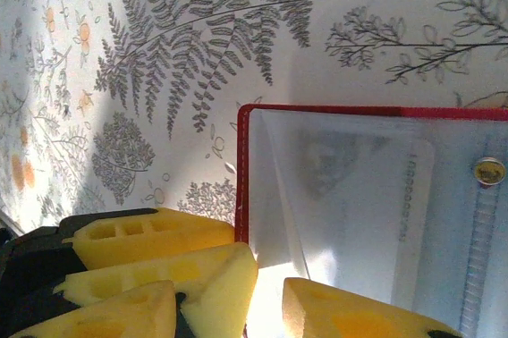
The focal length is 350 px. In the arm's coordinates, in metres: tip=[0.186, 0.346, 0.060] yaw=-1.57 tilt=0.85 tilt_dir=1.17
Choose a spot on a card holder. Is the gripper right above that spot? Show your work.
Card holder: at (368, 205)
Spot straight below the gripper: (316, 252)
Error right in the image ≈ 0.018 m
Error up in the image ≈ 0.020 m
Image right, in the arm's axes = (cos(yaw), sin(yaw)) = (cos(-1.57), sin(-1.57)) = (0.001, -1.000)
Image up, in the arm's axes = (-sin(yaw), cos(yaw)) = (1.000, 0.001)
Move = error right × image right + error up × image up = 0.018 × (0.001, -1.000) + 0.020 × (1.000, 0.001) = (0.020, -0.018) m
Target = tip + move = (0.186, 0.346) + (0.020, -0.018) = (0.206, 0.328) m
Length of the move = √(0.020² + (-0.018)²) = 0.027 m
Lined up (within 0.02 m)? 0.027 ≥ 0.02, so no
